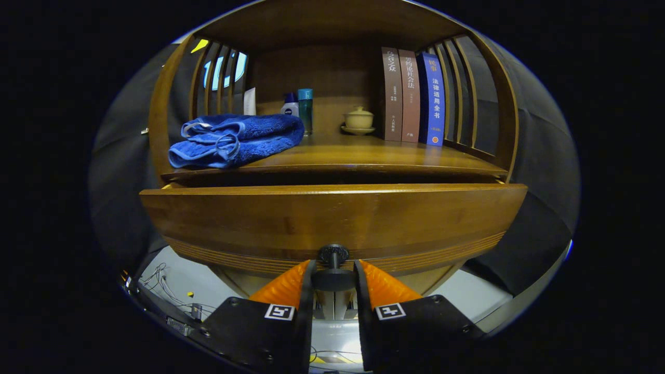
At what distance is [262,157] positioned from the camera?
0.596 feet

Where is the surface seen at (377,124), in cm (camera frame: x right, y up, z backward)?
(10.2, 19.5, -37.9)

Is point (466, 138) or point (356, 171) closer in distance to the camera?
point (356, 171)

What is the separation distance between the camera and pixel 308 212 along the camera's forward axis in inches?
4.75

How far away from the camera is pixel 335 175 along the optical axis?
160 mm

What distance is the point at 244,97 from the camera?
0.336 meters

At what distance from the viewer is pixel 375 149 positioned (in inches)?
8.72

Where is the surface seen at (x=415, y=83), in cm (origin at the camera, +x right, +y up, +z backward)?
(16.3, 26.1, -24.7)

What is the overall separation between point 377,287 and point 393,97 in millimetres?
352

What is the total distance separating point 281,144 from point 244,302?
0.214 m

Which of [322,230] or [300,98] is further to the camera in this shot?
[300,98]

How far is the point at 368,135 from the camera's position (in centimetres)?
38.6

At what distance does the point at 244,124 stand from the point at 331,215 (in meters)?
0.157

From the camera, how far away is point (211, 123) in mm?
198

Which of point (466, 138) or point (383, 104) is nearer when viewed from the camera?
point (466, 138)

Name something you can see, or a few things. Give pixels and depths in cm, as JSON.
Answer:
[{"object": "taller teal bottle", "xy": [305, 110], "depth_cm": 36.0}, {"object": "drawer", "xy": [332, 221], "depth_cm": 12.4}, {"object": "folded blue towel", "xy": [236, 140], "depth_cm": 13.6}, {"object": "saucer", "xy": [358, 131], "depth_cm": 37.2}]

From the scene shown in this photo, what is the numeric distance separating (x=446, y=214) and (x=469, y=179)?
90mm

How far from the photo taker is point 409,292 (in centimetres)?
8.1
